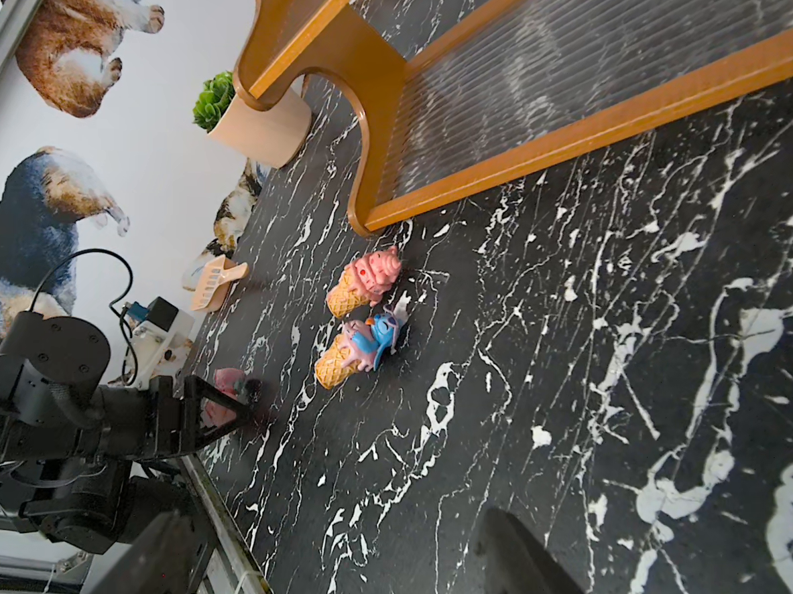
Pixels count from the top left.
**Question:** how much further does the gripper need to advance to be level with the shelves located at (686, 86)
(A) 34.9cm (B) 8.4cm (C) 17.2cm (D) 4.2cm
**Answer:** C

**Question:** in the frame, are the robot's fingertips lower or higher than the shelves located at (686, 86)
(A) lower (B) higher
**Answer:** A

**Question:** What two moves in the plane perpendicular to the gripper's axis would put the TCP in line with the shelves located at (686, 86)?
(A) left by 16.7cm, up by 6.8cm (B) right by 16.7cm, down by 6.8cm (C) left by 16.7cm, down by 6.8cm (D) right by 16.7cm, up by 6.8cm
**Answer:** D

